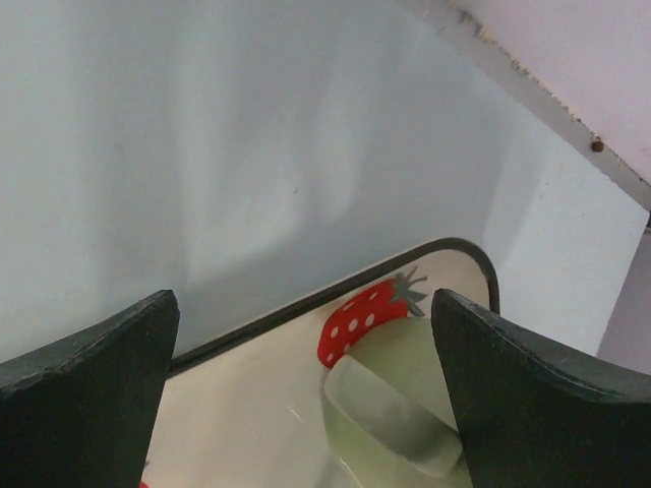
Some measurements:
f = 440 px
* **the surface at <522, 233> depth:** 0.261 metres
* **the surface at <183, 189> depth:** 0.150 metres
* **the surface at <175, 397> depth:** 0.161 metres
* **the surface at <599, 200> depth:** 0.301 metres
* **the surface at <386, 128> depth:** 0.194 metres
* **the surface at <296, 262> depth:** 0.181 metres
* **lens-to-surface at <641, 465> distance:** 0.059 metres
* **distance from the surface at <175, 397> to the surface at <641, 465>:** 0.144 metres
